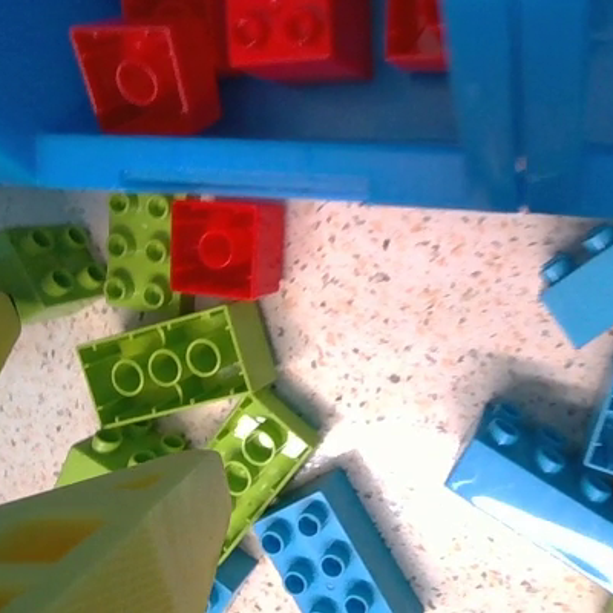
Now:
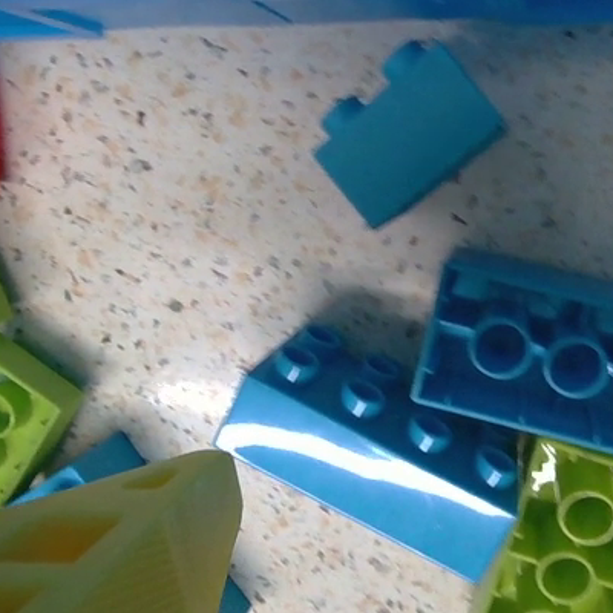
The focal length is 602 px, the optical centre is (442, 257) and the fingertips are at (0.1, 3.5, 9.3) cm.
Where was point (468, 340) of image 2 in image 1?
out of view
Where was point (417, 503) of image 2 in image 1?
[588, 538]
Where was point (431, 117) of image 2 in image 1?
out of view
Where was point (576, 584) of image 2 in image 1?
out of view
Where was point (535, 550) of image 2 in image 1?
out of view
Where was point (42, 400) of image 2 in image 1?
[295, 440]
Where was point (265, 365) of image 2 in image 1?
[483, 431]
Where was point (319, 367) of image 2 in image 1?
[519, 435]
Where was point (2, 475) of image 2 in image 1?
[254, 493]
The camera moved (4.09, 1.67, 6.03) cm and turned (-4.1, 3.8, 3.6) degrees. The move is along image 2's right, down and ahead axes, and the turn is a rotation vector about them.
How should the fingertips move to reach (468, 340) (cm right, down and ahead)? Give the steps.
Match in image 1: out of view, so can't triangulate
Estimated depth ≈ 13.3 cm
Right of the camera = (x - centre x) · depth / focal length = (468 - 442) · 13.3 / 602 = 0.6 cm
Down from the camera = (y - centre y) · depth / focal length = (340 - 257) · 13.3 / 602 = 1.8 cm
From the fingertips = (right, down, depth) - fingertips = (0.6, 1.8, 13.3) - (0.1, 3.5, 9.3) = (0.5, -1.7, 4.0) cm
Between the fingers? no
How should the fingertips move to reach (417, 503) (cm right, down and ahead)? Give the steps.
Match in image 1: (588, 538)
Lens distortion: small
Corrected for the turn = (588, 538) rotated by (4.1, -3.8, -3.6) degrees = (558, 476)
Shift in x = 558 - 417 = 141 px
Pixels from centre = 558 - 442 = 116 px
Depth = (focal length · move right - pixels from centre · move ahead) / shift = (602 · 4.09 - 116 · 6.03) / 141 = (2462.18 - 699.48) / 141 = 1762.7 / 141 = 12.5 cm
Right of the camera = (x - centre x) · depth / focal length = (417 - 442) · 12.5 / 602 = -0.5 cm
Down from the camera = (y - centre y) · depth / focal length = (503 - 257) · 12.5 / 602 = 5.1 cm
From the fingertips = (right, down, depth) - fingertips = (-0.5, 5.1, 12.5) - (0.1, 3.5, 9.3) = (-0.6, 1.6, 3.2) cm
Between the fingers? no
